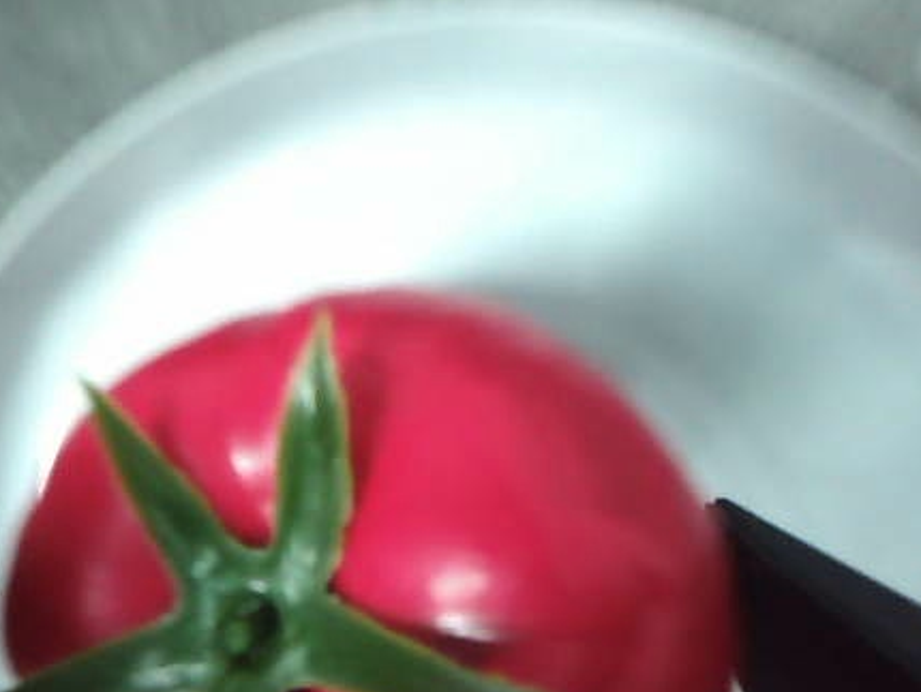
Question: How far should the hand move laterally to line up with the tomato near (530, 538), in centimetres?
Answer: 1.5 cm to the right

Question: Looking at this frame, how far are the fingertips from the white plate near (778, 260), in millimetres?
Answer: 81 mm

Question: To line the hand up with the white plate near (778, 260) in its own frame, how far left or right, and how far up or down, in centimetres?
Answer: 6.7 cm to the right and 2.4 cm up

